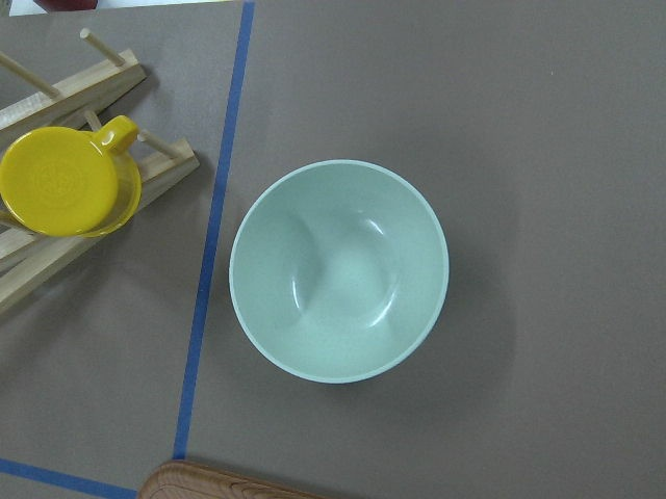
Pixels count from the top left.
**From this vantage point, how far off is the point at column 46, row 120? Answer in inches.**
Somewhere near 15.4 in.

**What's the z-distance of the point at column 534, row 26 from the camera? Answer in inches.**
13.6 in or so.

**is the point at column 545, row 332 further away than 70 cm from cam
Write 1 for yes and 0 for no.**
0

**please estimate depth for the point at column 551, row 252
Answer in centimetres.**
Somewhere near 31.7 cm.

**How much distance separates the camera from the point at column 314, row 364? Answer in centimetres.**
Roughly 29.6 cm.

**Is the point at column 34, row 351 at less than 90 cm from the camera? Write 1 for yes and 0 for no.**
1

